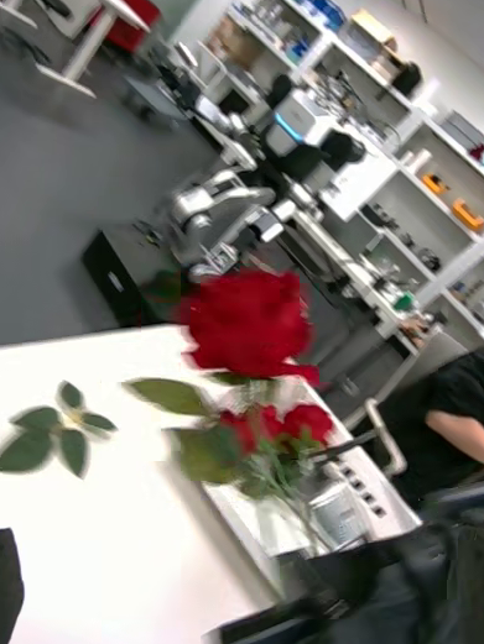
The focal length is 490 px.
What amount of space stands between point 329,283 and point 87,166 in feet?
6.472

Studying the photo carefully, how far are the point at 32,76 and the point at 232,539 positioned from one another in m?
3.999

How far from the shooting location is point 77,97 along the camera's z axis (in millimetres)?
3977

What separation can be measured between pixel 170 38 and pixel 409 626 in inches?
274.21

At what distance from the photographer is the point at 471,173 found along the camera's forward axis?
4804mm

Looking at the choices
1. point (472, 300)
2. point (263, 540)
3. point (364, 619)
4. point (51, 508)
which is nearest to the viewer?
point (364, 619)

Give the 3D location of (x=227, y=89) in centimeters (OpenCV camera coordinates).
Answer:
(-18.2, -286.6, 583.3)

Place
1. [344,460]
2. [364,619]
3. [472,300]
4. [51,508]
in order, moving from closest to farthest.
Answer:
[364,619]
[51,508]
[344,460]
[472,300]

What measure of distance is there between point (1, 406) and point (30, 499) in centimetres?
11.0

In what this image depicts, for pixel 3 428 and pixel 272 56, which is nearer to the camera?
pixel 3 428

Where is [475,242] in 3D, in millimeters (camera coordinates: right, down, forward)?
(2291, -781, 4727)

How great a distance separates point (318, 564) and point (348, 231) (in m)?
2.814

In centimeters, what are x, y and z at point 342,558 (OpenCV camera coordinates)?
(7.3, 17.2, 35.9)

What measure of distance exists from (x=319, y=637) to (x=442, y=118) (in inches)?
219.61

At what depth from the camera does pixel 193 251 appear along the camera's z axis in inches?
87.37

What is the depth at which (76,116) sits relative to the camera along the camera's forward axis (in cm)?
363.2

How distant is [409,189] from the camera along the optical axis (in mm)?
5060

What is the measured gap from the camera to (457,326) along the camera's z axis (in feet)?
16.088

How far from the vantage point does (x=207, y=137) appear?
21.162 feet

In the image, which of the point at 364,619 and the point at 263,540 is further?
the point at 263,540

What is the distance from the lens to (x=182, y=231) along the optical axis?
2060mm

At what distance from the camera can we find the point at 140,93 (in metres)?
4.908

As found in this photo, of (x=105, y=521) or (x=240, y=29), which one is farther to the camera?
(x=240, y=29)
